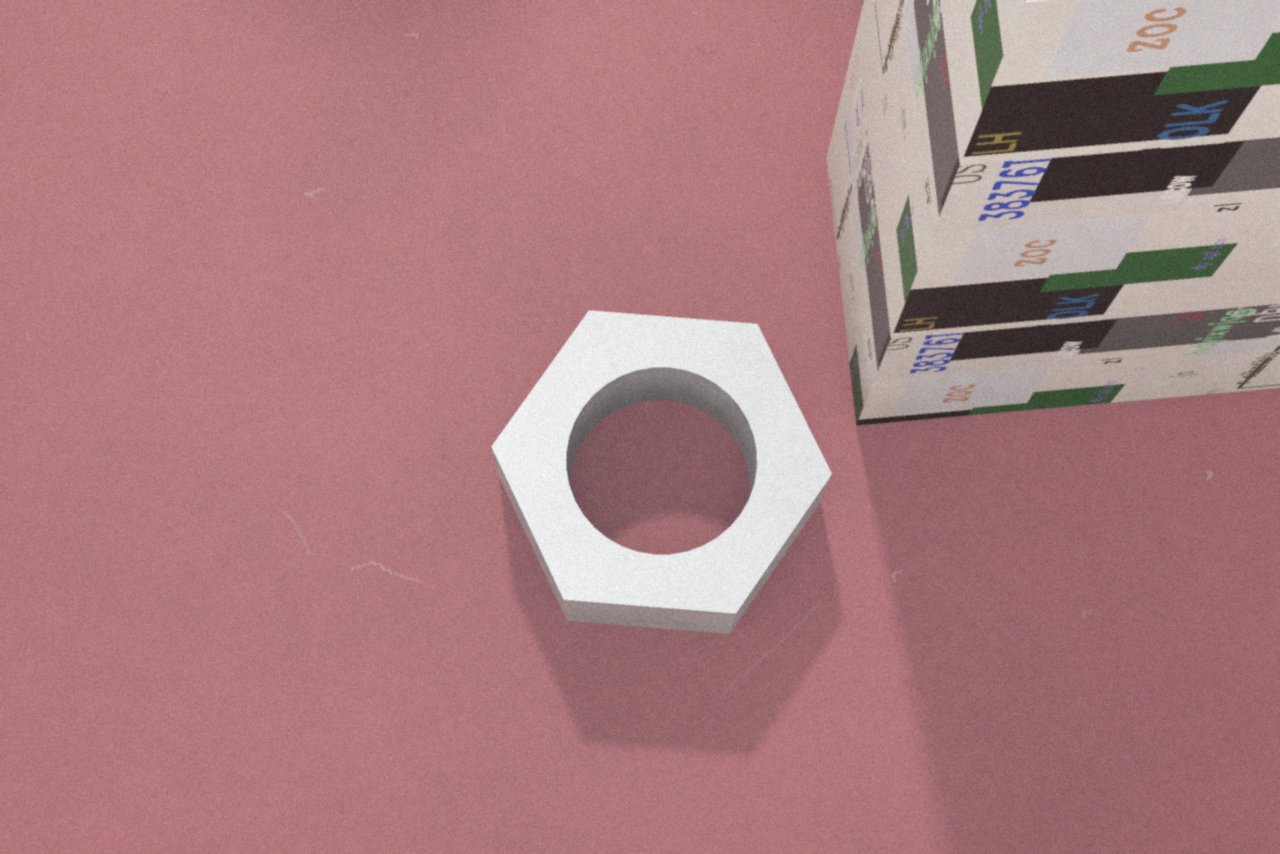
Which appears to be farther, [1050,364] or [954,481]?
[954,481]

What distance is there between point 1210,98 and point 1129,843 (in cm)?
15.0

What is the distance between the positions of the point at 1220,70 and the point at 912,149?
0.06 metres

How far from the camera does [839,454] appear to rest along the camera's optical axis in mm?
387

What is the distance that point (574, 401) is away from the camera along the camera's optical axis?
0.37 meters

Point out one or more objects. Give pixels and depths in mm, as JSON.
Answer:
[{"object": "nut", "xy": [701, 380], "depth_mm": 371}]

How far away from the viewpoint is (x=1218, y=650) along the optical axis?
0.38 m

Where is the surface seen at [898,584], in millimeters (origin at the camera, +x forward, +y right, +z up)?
(383, 35, -21)

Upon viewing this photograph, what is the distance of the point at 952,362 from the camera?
35.3 cm

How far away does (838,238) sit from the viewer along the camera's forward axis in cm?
38.8

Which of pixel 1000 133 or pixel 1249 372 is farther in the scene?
pixel 1249 372

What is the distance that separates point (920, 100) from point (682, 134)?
4.22 inches

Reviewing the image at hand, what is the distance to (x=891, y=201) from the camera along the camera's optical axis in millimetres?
324

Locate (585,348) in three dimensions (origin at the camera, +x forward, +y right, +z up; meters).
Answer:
(0.369, -0.007, 0.010)

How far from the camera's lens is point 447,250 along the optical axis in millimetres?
392

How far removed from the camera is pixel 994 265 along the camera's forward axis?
1.007 feet

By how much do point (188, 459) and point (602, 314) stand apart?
0.06 metres

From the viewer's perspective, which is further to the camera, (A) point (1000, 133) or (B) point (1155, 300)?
(B) point (1155, 300)
